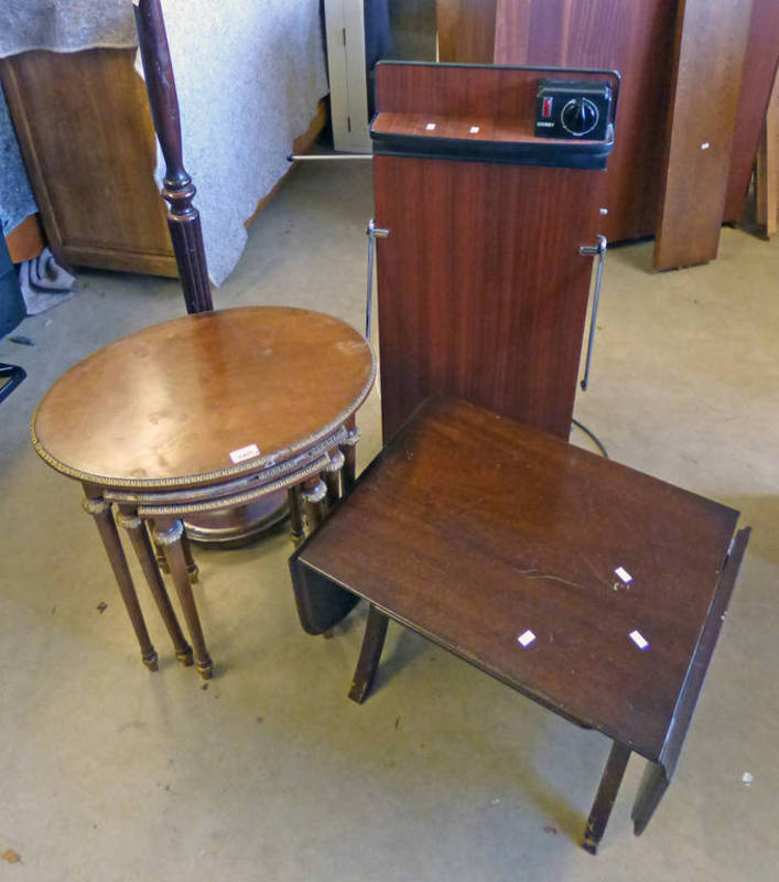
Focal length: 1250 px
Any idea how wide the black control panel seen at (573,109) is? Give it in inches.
I'd put it at 4.8 inches.
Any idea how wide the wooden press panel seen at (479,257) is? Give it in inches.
I'd put it at 15.0 inches.
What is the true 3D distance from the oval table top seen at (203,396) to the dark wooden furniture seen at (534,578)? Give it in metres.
About 0.628 metres apart.
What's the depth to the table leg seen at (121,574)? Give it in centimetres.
214.2 centimetres or so.
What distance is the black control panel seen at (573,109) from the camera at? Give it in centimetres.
Around 202.2 centimetres.
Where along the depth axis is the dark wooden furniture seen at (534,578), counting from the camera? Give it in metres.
Around 1.971 metres.
